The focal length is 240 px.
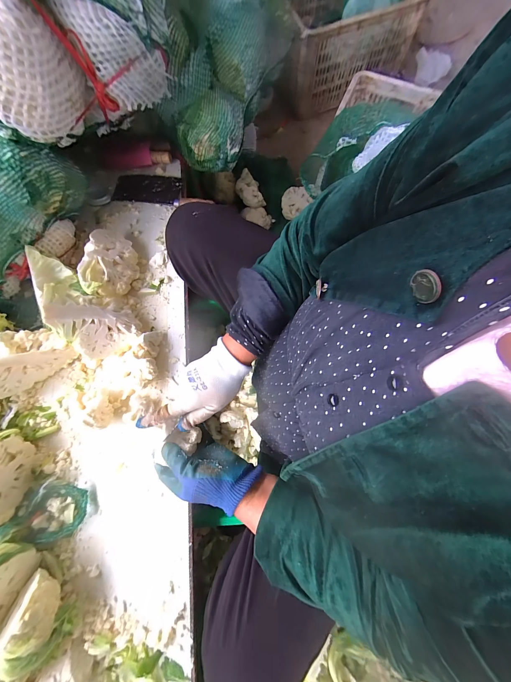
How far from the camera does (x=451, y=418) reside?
0.159 metres

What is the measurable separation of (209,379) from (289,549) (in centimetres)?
23.8

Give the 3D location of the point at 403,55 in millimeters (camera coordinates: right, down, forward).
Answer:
(772, -1485, 1256)

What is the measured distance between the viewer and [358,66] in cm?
120.1

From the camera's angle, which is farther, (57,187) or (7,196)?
(57,187)

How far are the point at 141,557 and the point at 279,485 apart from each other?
13.92 inches

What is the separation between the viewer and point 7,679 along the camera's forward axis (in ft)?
1.132

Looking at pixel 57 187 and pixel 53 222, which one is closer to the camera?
pixel 57 187

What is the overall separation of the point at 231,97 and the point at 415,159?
1.962 ft

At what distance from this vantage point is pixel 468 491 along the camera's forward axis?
5.92 inches

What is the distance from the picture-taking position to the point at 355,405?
0.720 feet

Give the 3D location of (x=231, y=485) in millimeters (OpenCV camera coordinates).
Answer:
(-33, 196, 328)

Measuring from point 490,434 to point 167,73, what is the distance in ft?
2.162

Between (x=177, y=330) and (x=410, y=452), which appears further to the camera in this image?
(x=177, y=330)

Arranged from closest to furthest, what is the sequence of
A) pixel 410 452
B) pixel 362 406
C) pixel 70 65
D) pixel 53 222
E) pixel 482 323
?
1. pixel 482 323
2. pixel 410 452
3. pixel 362 406
4. pixel 70 65
5. pixel 53 222

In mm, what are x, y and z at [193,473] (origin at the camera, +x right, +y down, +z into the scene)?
(-84, 180, 328)

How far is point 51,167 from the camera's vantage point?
0.434 metres

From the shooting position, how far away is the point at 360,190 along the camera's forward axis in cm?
24.0

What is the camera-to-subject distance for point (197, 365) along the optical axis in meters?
0.388

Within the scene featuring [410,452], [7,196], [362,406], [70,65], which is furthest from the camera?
[7,196]

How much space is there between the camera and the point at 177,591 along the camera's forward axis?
0.445 m

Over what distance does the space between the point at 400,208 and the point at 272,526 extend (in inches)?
14.76

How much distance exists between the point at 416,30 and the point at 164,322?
1.986 meters
